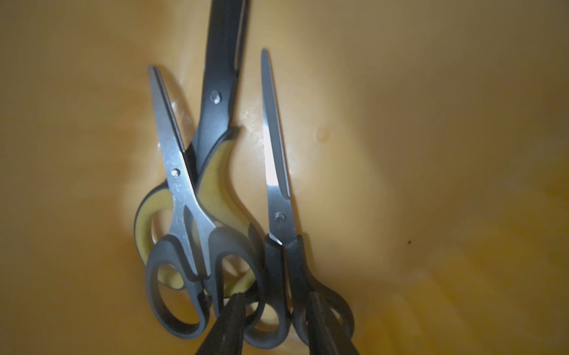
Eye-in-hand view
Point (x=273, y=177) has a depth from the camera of 0.10m.
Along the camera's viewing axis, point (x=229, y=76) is 0.09m out.
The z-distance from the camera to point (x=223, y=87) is 0.09m.
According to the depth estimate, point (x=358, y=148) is 0.10m from the camera.
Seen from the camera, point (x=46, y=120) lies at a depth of 0.08m.
